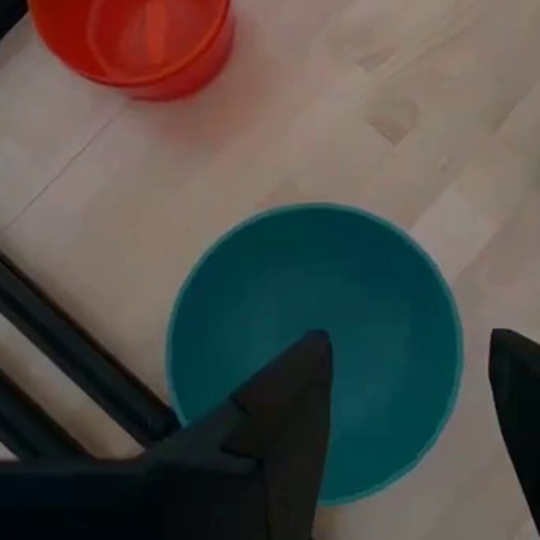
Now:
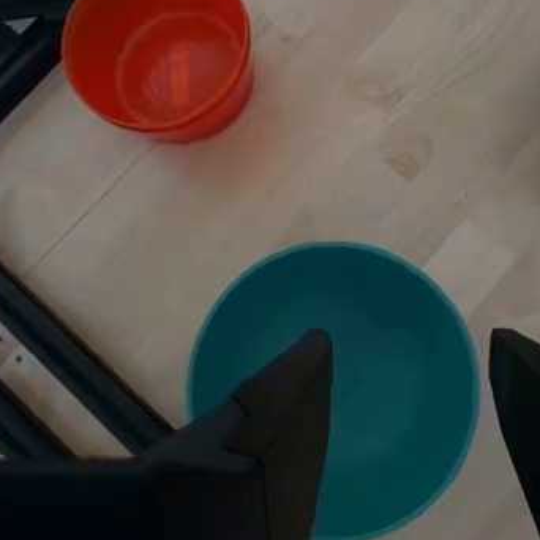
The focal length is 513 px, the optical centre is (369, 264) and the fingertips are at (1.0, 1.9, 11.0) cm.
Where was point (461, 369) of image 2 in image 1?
[446, 335]
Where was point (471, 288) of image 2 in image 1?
[455, 253]
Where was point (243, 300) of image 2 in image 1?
[225, 262]
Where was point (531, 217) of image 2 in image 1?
[516, 184]
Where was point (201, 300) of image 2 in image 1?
[180, 262]
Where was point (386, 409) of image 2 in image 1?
[371, 374]
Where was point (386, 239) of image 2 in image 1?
[372, 201]
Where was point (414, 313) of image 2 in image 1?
[400, 277]
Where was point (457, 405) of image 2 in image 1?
[441, 370]
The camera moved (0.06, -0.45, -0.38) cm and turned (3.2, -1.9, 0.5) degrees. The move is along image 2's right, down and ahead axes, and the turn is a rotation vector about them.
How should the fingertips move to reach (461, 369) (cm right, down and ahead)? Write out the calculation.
In image 1: (446, 335)
Lens distortion: small
With the camera's turn undone = (446, 335) rotated by (-3.2, 1.9, -0.5) degrees = (465, 364)
Parallax in y = 364 - 369 = -5 px, too small to triangulate
Depth by eye ≈ 26.5 cm
Right of the camera = (x - centre x) * depth / focal length = (461 - 369) * 26.5 / 513 = 4.8 cm
Down from the camera = (y - centre y) * depth / focal length = (369 - 264) * 26.5 / 513 = 5.4 cm
From the fingertips = (right, down, depth) - fingertips = (4.8, 5.4, 26.5) - (1.0, 1.9, 11.0) = (3.8, 3.5, 15.5) cm
Between the fingers? no
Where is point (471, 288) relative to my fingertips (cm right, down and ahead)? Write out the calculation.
In image 1: (455, 253)
Lens distortion: small
With the camera's turn undone = (455, 253) rotated by (-3.2, 1.9, -0.5) degrees = (473, 281)
Parallax in y = 281 - 288 = -7 px, too small to triangulate
Depth by eye ≈ 33.5 cm
Right of the camera = (x - centre x) * depth / focal length = (471 - 369) * 33.5 / 513 = 6.7 cm
Down from the camera = (y - centre y) * depth / focal length = (288 - 264) * 33.5 / 513 = 1.6 cm
From the fingertips = (right, down, depth) - fingertips = (6.7, 1.6, 33.5) - (1.0, 1.9, 11.0) = (5.7, -0.3, 22.5) cm
Between the fingers? no
